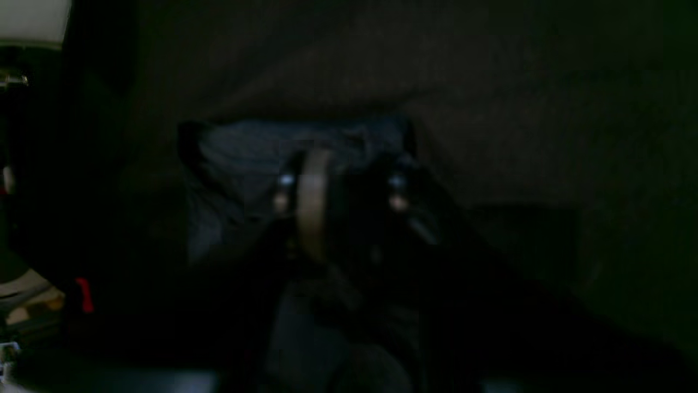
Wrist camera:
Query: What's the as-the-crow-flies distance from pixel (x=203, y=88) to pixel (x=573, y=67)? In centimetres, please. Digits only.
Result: 26.4
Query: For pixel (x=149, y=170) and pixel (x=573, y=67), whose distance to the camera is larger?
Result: pixel (x=149, y=170)
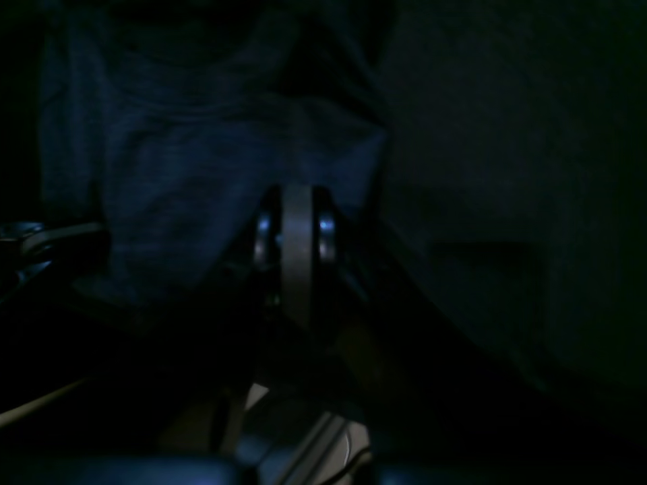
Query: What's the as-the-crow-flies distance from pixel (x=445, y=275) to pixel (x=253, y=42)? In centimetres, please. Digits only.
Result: 14.1
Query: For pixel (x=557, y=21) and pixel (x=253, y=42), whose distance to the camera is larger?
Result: pixel (x=253, y=42)
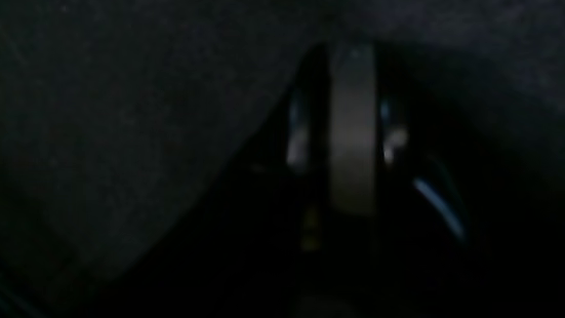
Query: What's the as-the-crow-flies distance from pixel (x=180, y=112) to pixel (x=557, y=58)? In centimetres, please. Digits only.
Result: 9.3
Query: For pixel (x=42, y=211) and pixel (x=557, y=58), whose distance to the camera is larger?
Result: pixel (x=42, y=211)
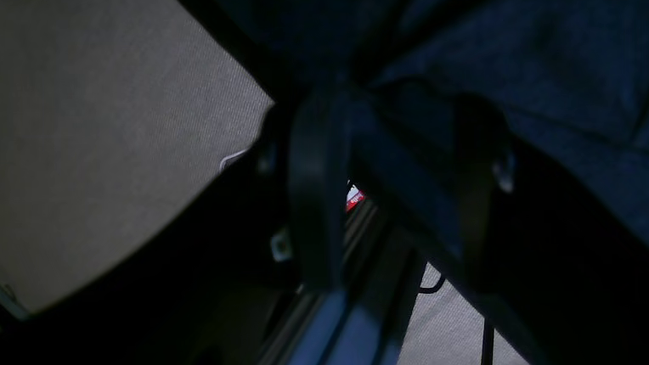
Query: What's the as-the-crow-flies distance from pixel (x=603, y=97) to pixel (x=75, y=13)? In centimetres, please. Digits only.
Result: 129.8
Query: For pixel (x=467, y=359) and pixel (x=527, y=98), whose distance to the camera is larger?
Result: pixel (x=467, y=359)
